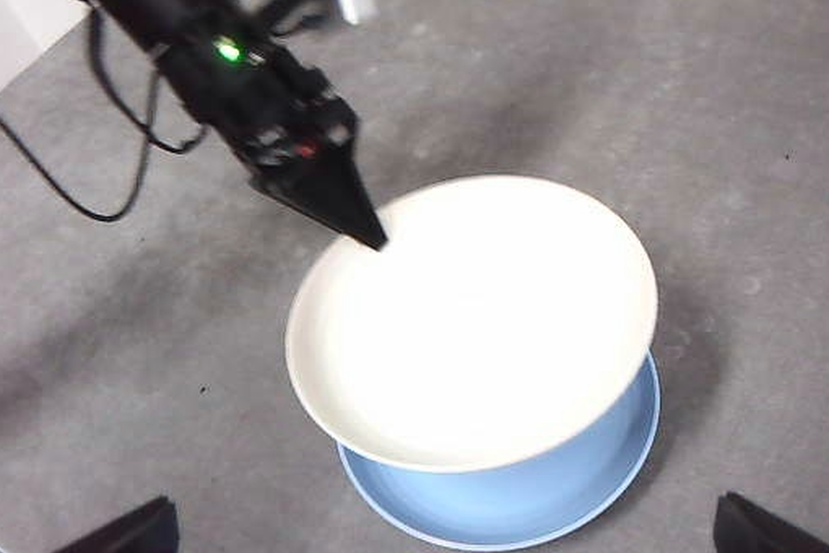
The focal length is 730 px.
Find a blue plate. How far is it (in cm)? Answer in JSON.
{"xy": [563, 500], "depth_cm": 42.1}
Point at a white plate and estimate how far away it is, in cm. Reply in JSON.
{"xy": [472, 321], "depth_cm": 41.5}
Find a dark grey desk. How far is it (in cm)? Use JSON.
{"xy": [823, 249], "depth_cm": 49.3}
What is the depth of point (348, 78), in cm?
69.7
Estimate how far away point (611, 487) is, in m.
0.407
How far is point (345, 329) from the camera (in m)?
0.422
